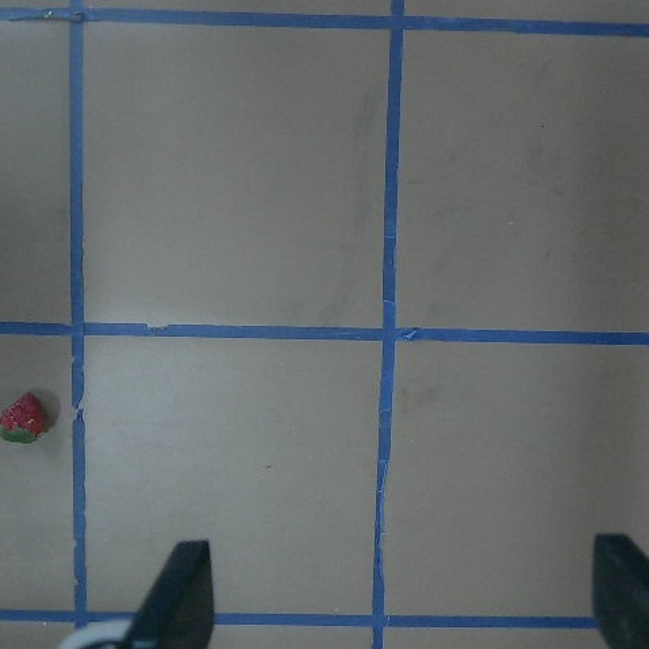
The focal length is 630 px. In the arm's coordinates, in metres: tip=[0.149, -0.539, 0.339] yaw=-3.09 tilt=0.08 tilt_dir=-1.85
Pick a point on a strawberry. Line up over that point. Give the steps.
Strawberry: at (22, 419)
Where the gripper would land: (359, 388)
Gap right in the picture: about -0.255 m
Gap up in the picture: about -0.014 m
Picture right, in the arm's axes = (cos(yaw), sin(yaw)) = (cos(-3.09), sin(-3.09)) = (-0.999, -0.052)
Picture up, in the arm's axes = (-sin(yaw), cos(yaw)) = (0.052, -0.999)
Move = gap right * picture right + gap up * picture up = -0.255 * (-0.999, -0.052) + (-0.014) * (0.052, -0.999) = (0.254, 0.027) m
Target = tip + move = (0.149, -0.539) + (0.254, 0.027) = (0.403, -0.512) m
Length of the move = sqrt(0.254^2 + 0.027^2) = 0.255 m
Lined up before the move (within 0.02 m)? 0.255 >= 0.02, so no
